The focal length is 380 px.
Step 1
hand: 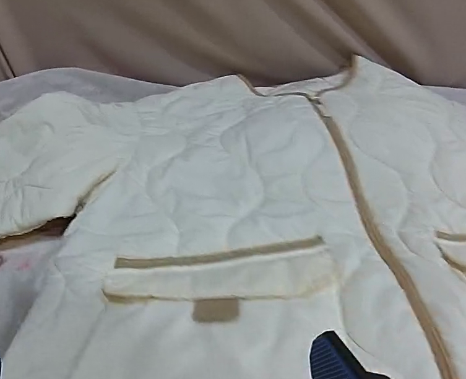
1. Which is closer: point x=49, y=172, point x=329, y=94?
point x=49, y=172
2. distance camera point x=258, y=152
about 39 cm
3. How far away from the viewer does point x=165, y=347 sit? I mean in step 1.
about 20 cm
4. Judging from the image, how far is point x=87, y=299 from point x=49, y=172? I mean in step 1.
about 17 cm
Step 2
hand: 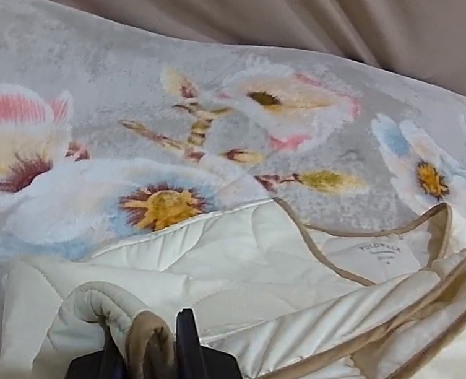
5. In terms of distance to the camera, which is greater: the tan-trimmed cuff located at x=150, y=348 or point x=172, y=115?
point x=172, y=115
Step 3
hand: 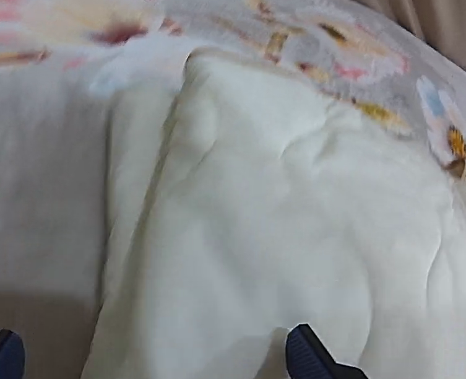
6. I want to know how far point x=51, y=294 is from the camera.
about 16 cm
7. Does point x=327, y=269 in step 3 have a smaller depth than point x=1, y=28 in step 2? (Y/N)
Y
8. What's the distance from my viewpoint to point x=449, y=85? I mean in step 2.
about 62 cm
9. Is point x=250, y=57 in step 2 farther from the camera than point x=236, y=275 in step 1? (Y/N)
Y
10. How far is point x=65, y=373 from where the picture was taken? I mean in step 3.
about 14 cm
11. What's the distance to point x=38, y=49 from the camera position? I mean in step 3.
about 27 cm
